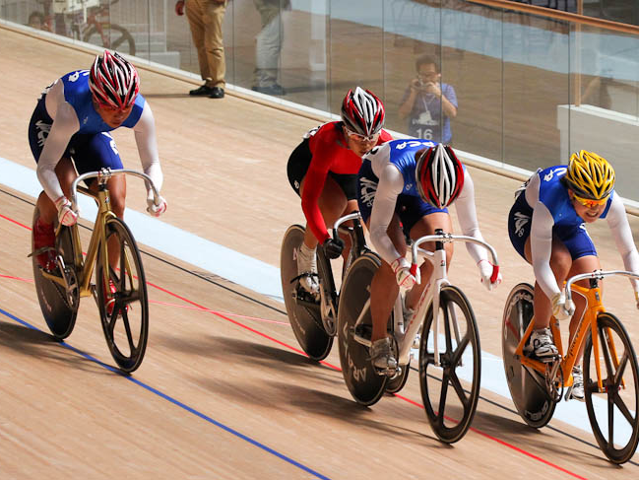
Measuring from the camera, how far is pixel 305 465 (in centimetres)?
807

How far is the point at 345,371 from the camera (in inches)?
371

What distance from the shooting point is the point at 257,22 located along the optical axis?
72.5 feet

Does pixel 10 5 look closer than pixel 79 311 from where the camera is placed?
No

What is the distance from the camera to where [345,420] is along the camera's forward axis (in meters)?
9.02

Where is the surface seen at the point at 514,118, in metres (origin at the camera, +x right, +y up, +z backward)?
(1.48, 0.92, -18.08)

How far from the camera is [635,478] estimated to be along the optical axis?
8445 mm

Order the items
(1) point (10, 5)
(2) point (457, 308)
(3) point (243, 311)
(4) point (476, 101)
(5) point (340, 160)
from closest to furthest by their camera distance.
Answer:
(2) point (457, 308) → (5) point (340, 160) → (3) point (243, 311) → (4) point (476, 101) → (1) point (10, 5)

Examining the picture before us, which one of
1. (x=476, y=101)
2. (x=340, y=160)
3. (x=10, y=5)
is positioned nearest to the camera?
(x=340, y=160)

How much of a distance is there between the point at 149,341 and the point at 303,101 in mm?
11420

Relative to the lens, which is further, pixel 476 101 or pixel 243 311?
pixel 476 101

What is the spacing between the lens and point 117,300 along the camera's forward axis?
29.9 ft

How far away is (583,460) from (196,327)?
9.34 ft

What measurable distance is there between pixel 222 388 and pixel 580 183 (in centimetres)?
187

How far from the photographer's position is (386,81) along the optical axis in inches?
782

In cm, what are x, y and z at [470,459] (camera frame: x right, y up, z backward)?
(53, -78, -839)

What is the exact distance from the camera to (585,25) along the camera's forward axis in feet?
56.0

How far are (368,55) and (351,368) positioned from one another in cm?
1110

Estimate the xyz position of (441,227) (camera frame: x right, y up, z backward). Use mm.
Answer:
(453, 47, -8804)

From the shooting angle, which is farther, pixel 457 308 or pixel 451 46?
pixel 451 46

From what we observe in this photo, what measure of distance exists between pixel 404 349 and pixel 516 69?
938 centimetres

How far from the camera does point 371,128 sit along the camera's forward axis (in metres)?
8.91

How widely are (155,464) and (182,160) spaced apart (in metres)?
10.3
